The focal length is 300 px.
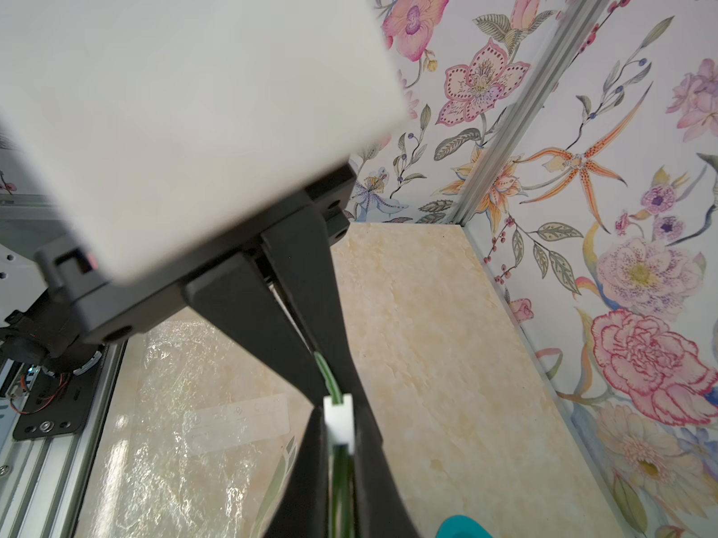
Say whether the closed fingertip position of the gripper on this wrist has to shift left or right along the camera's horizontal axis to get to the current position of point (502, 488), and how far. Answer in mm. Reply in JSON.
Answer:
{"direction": "right", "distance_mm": 213}

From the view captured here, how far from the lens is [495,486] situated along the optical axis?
46.0 centimetres

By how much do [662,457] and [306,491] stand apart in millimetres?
618

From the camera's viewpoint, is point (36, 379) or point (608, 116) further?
point (608, 116)

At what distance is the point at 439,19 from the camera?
477mm

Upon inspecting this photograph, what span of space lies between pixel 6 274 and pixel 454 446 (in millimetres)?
587

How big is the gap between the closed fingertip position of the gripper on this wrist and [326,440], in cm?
1.6

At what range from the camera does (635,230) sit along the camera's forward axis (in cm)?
46.2

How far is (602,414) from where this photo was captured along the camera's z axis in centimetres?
52.3

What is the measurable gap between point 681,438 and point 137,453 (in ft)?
2.35

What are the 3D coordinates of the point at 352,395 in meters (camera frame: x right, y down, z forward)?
(-0.002, 0.038, 0.099)

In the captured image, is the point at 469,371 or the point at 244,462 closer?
the point at 244,462

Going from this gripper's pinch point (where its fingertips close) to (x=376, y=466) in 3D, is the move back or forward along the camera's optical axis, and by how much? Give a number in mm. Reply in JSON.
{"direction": "back", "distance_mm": 25}

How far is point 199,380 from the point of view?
0.45 m

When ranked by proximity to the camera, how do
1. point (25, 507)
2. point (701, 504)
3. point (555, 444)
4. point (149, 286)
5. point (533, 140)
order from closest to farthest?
point (149, 286) < point (25, 507) < point (701, 504) < point (555, 444) < point (533, 140)

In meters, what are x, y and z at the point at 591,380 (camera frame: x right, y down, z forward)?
(0.396, 0.176, 0.537)

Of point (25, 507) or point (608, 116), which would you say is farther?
point (608, 116)

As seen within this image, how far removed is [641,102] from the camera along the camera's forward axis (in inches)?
17.48

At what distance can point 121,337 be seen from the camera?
8.9 cm

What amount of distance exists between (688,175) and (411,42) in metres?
0.42

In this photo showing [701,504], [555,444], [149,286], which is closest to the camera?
[149,286]

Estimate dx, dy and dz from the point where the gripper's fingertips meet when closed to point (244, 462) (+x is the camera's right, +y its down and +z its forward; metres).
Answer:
(-0.149, 0.191, 0.305)

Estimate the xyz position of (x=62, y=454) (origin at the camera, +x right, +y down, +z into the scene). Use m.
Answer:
(-0.366, 0.213, 0.365)

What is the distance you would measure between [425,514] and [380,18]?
0.68 meters

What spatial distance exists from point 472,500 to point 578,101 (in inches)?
24.40

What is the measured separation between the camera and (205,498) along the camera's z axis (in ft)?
1.22

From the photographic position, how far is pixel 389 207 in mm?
752
